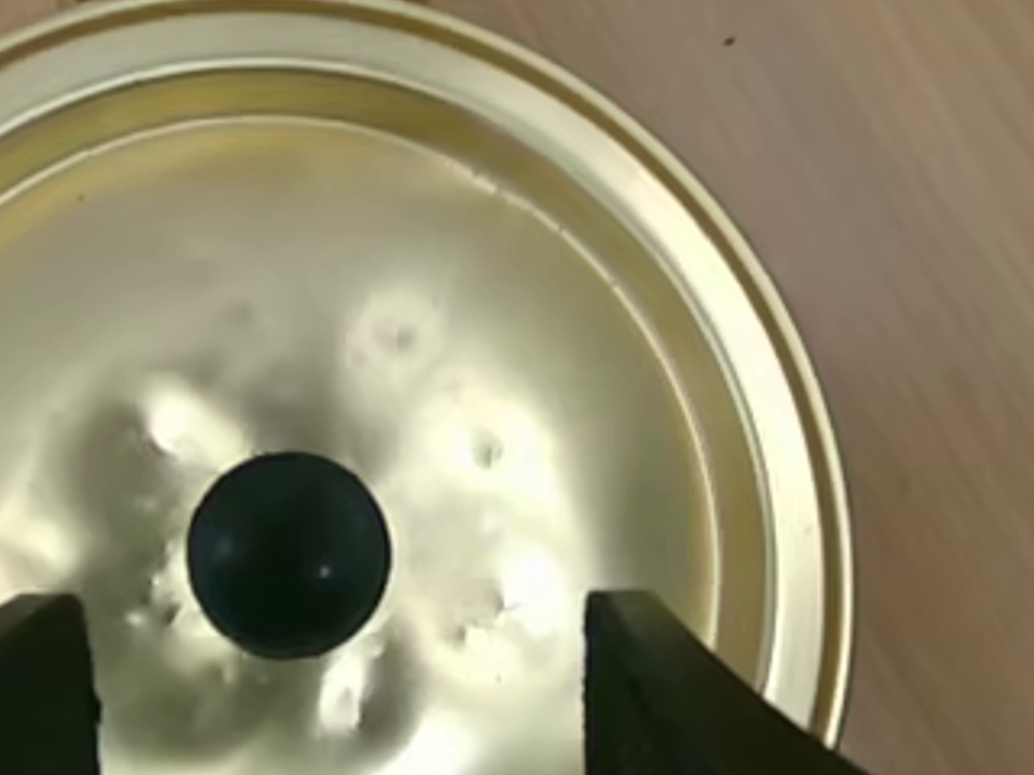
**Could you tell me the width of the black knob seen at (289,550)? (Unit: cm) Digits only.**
3

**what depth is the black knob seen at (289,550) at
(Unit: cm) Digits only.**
16

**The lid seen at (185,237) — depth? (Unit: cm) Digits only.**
18

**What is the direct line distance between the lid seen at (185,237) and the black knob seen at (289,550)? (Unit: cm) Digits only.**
5

